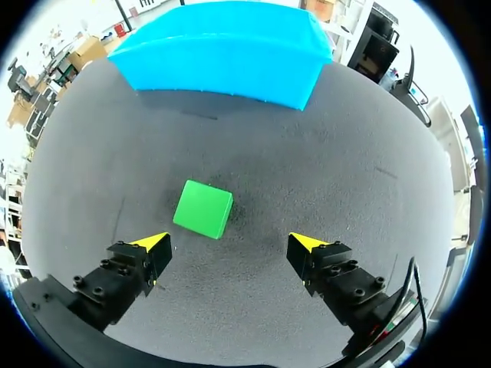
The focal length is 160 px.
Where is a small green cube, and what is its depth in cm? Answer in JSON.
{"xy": [205, 205], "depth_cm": 9.2}
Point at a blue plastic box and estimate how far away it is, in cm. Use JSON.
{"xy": [265, 51], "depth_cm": 9.1}
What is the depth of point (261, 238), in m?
0.111
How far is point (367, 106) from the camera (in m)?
0.142
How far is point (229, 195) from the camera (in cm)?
9.5
